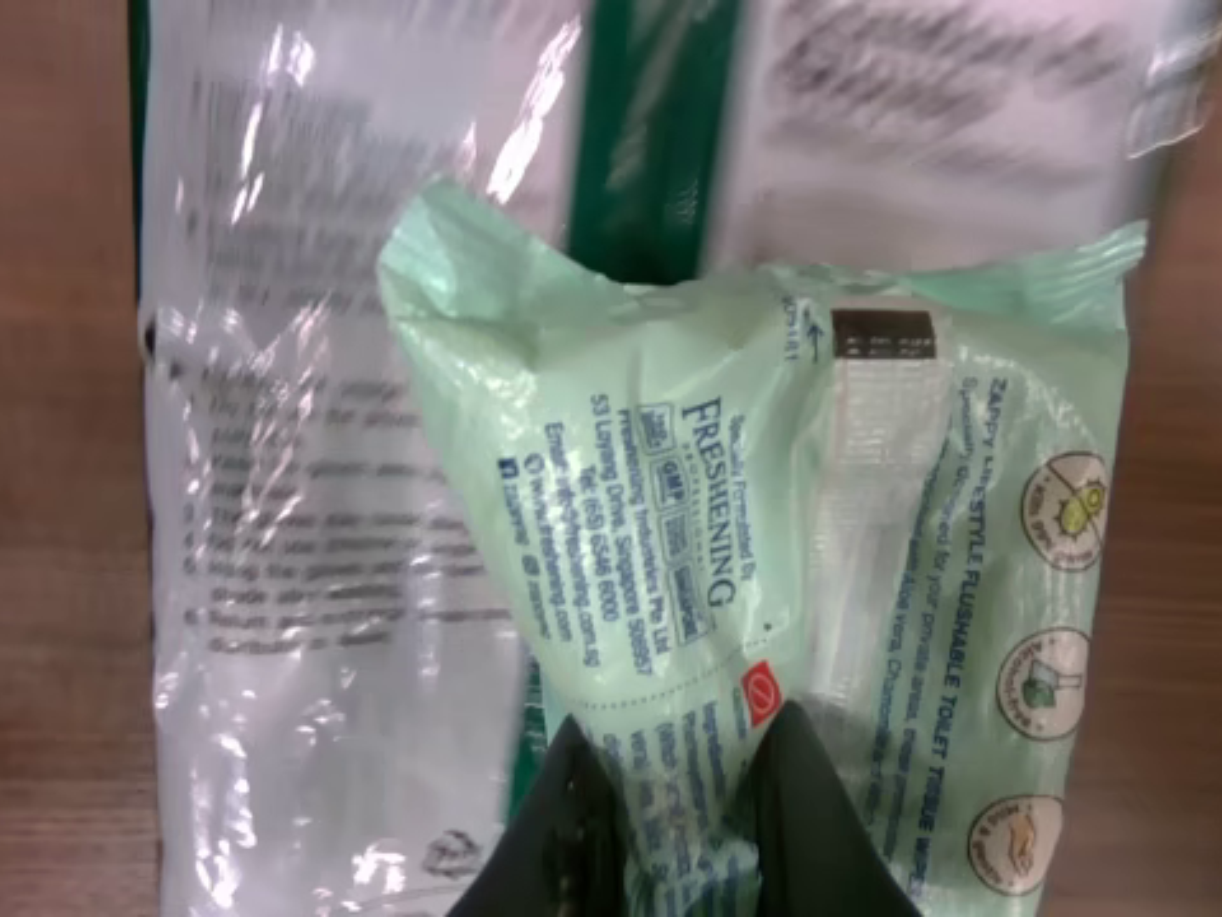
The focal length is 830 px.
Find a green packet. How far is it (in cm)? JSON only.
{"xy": [721, 434], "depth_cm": 8.4}
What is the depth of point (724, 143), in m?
0.116
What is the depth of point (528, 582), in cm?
8.2
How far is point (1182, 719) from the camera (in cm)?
15.6
